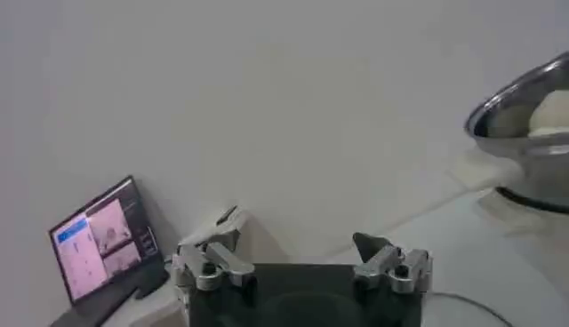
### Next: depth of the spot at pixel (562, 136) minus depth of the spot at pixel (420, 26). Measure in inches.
-14 in

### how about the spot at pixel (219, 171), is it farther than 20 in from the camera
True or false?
True

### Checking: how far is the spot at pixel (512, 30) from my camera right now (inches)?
21 in

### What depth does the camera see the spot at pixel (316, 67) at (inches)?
25 in

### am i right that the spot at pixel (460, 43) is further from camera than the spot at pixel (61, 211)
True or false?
False

